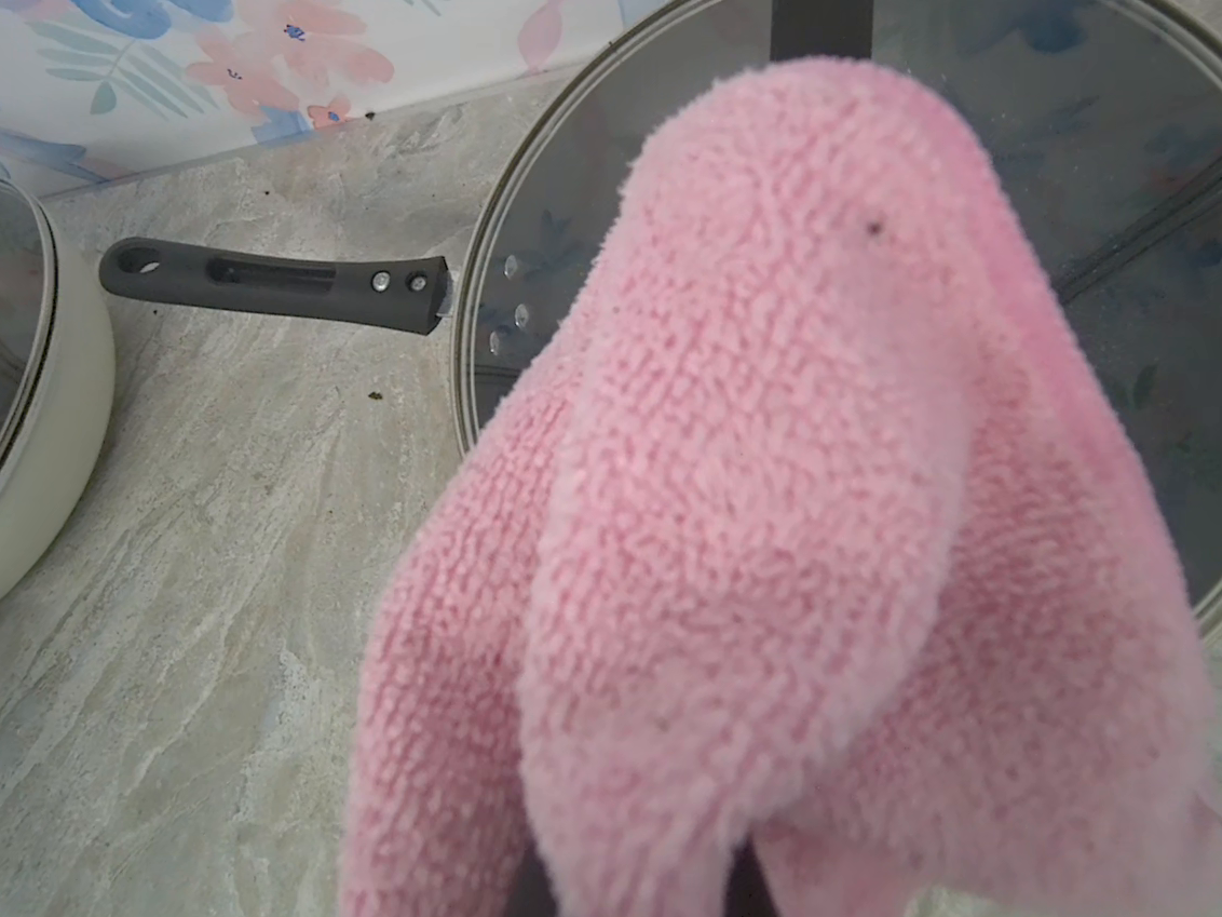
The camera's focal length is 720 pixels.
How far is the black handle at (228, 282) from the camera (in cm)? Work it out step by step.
Physical size ≈ 17.0 cm
Edges: (99, 274), (445, 296)
Size in the image = √((445 − 99)² + (296 − 274)²) = 347 px
Distance from the camera = focal length × physical size / size in the image = 720 × 17.0 / 347 = 35.3 cm
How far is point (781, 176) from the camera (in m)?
0.078
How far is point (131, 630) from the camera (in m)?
0.419
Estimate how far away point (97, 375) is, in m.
0.440
